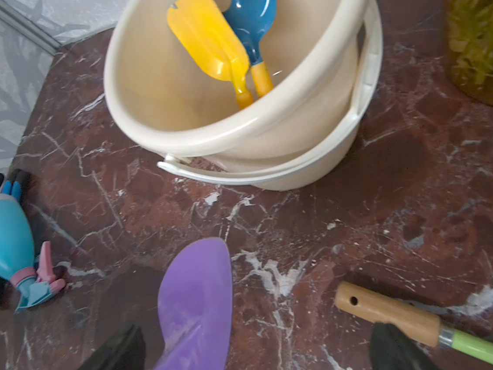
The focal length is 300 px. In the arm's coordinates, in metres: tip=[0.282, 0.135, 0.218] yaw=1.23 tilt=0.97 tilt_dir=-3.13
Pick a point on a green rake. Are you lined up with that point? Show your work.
Green rake: at (480, 347)
Where the gripper would land, going straight down: (357, 318)
Error right in the picture ≈ 0.085 m
Error up in the picture ≈ -0.016 m
Picture right, in the arm's axes = (cos(yaw), sin(yaw)) = (cos(1.23), sin(1.23)) = (0.334, 0.942)
Picture up, in the arm's axes = (-sin(yaw), cos(yaw)) = (-0.942, 0.334)
Move = error right · picture right + error up · picture up = 0.085 · (0.334, 0.942) + (-0.016) · (-0.942, 0.334) = (0.043, 0.075) m
New position = tip + move = (0.282, 0.135) + (0.043, 0.075) = (0.325, 0.210) m
Distance to move = √(0.043² + 0.075²) = 0.086 m
Lined up (within 0.02 m)? 0.086 ≥ 0.02, so no
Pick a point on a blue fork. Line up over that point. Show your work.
Blue fork: at (249, 7)
Where the gripper would land, going straight down: (357, 318)
Error right in the picture ≈ -0.049 m
Error up in the picture ≈ 0.251 m
Picture right, in the arm's axes = (cos(yaw), sin(yaw)) = (cos(1.23), sin(1.23)) = (0.334, 0.942)
Picture up, in the arm's axes = (-sin(yaw), cos(yaw)) = (-0.942, 0.334)
Move = error right · picture right + error up · picture up = -0.049 · (0.334, 0.942) + 0.251 · (-0.942, 0.334) = (-0.253, 0.038) m
New position = tip + move = (0.282, 0.135) + (-0.253, 0.038) = (0.029, 0.173) m
Distance to move = √((-0.253)² + 0.038²) = 0.256 m
Lined up before moving (within 0.02 m)? 0.256 ≥ 0.02, so no
